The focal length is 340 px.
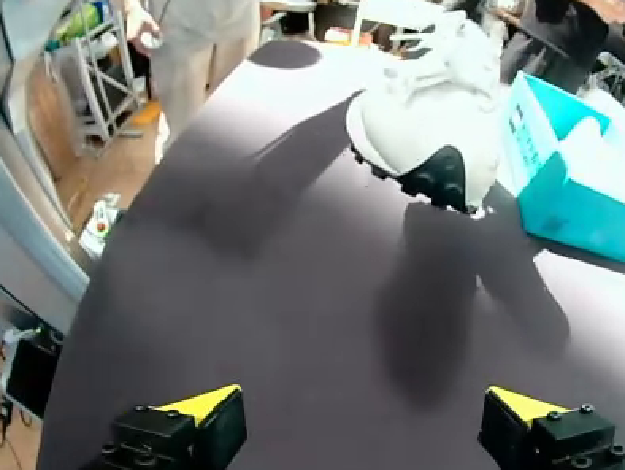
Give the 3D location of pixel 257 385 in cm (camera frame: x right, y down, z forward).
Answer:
(-6.5, 16.2, 33.8)

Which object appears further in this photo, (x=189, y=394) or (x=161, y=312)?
(x=161, y=312)

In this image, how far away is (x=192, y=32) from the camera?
84.4cm

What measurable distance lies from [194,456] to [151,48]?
1.097 metres

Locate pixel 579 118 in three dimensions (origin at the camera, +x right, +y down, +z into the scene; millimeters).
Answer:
(627, -312, 584)

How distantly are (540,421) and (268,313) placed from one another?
34.9 cm

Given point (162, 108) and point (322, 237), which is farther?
point (162, 108)

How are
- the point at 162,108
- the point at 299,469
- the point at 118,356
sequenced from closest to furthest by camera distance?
the point at 299,469, the point at 118,356, the point at 162,108

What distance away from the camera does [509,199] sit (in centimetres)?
52.3

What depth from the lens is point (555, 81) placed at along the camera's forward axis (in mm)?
1011

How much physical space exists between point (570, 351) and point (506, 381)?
13.0 centimetres

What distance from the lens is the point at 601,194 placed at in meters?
0.360

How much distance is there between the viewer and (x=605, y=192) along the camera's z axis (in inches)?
14.03

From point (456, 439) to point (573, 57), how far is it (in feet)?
4.667

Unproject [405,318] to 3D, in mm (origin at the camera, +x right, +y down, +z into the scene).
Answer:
(112, 101, 387)

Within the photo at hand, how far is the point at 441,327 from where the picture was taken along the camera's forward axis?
0.380m

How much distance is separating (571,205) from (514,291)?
170 millimetres

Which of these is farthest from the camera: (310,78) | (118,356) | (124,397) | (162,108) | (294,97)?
(162,108)

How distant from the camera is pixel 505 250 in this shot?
0.454 meters

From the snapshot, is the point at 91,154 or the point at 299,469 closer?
the point at 299,469

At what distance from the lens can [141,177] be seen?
156.4 cm

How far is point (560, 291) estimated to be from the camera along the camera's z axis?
1.346ft

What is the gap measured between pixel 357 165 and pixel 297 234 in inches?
6.75
